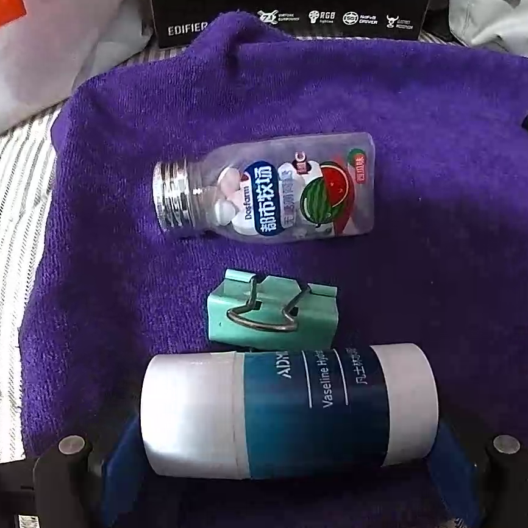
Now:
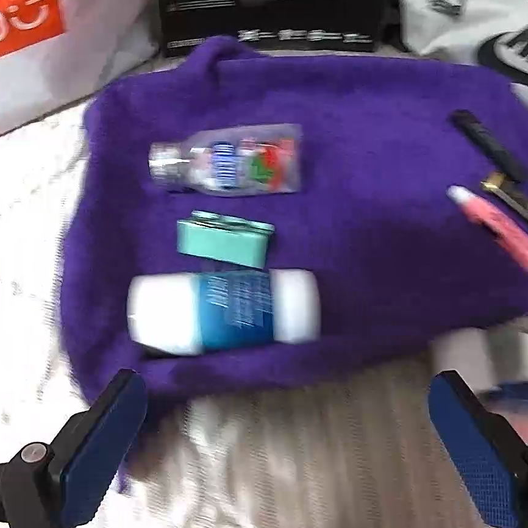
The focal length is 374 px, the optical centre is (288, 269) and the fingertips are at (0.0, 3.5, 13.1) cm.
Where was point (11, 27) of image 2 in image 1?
out of view
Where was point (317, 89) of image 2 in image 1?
[365, 83]
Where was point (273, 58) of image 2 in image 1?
[307, 42]
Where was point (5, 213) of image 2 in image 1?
out of view
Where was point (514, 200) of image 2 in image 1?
out of view
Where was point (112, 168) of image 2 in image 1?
[92, 203]
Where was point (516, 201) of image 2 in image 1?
out of view
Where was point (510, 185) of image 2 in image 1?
out of view
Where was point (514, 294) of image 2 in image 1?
out of view
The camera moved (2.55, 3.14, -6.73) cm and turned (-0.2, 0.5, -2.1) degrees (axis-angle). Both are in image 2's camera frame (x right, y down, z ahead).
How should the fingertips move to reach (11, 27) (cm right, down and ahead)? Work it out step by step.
Same point in image 1: out of view, so can't triangulate
Depth by eye: about 15.4 cm
Right of the camera: about -18.2 cm
Down from the camera: about -15.9 cm
From the fingertips = (right, down, depth) - fingertips = (-18.2, -15.9, 15.4) - (0.0, 3.5, 13.1) = (-18.2, -19.4, 2.3) cm
Between the fingers? no
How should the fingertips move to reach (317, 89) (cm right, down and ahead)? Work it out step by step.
Same point in image 1: (365, 83)
Lens distortion: too large to triangulate
Depth by eye: about 26.0 cm
Right of the camera: about 2.2 cm
Down from the camera: about -13.7 cm
From the fingertips = (right, down, depth) - fingertips = (2.2, -13.7, 26.0) - (0.0, 3.5, 13.1) = (2.2, -17.2, 12.9) cm
Between the fingers? no
